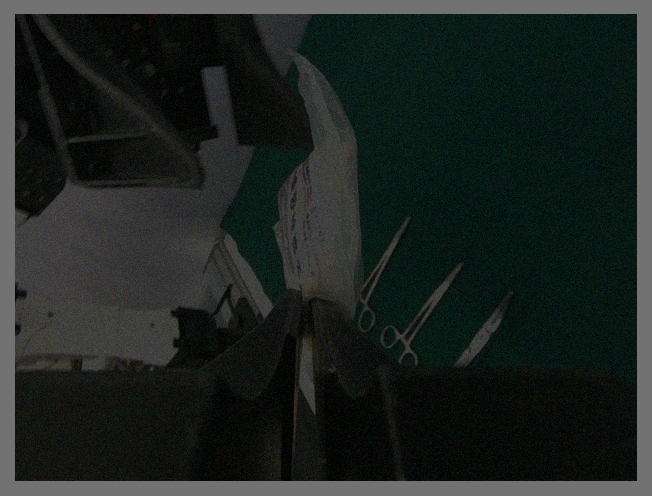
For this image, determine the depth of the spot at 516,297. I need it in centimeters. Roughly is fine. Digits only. 35
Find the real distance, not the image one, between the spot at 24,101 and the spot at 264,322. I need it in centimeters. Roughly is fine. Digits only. 28
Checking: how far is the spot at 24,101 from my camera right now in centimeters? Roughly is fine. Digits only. 28
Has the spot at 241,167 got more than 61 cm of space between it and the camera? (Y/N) Y
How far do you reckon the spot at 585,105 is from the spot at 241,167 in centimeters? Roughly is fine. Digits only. 61
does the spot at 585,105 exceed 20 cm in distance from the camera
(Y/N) Y
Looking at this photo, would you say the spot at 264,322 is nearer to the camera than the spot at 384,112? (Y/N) Y
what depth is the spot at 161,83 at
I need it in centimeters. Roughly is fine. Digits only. 24
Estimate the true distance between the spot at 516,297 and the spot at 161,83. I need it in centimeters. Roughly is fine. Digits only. 31
